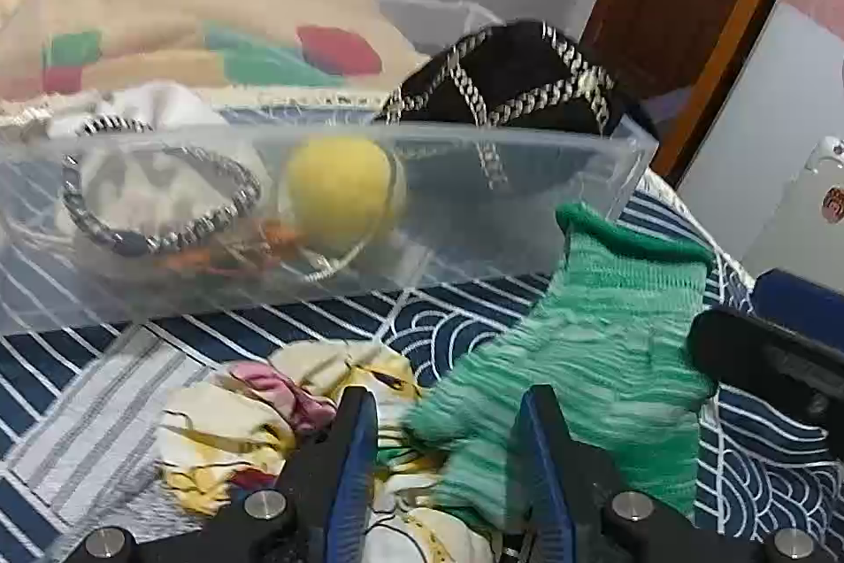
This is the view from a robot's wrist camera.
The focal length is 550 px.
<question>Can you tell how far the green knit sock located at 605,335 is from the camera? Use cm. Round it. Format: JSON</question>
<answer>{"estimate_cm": 15}</answer>
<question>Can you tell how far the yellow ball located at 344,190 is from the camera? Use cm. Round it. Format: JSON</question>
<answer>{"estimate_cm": 16}</answer>
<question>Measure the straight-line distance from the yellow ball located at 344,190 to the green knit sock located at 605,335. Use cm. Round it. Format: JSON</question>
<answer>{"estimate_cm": 9}</answer>
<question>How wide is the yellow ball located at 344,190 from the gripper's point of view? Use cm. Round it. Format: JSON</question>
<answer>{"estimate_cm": 3}</answer>
